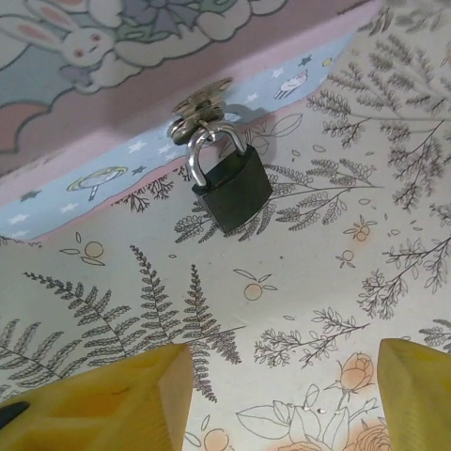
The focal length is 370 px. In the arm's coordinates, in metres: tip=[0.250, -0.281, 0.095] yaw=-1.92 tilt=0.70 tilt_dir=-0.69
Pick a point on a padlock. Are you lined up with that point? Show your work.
Padlock: at (234, 190)
Spot straight below the gripper: (237, 334)
Gap right in the picture ≈ -0.006 m
Gap up in the picture ≈ 0.061 m
Picture right, in the arm's axes = (cos(yaw), sin(yaw)) = (cos(-1.92), sin(-1.92)) = (-0.342, -0.940)
Picture up, in the arm's axes = (-sin(yaw), cos(yaw)) = (0.940, -0.342)
Move = gap right · picture right + gap up · picture up = -0.006 · (-0.342, -0.940) + 0.061 · (0.940, -0.342) = (0.059, -0.015) m
New position = tip + move = (0.250, -0.281) + (0.059, -0.015) = (0.309, -0.296) m
Length of the move = √(0.059² + (-0.015)²) = 0.061 m
Lined up (within 0.02 m)? 0.061 ≥ 0.02, so no
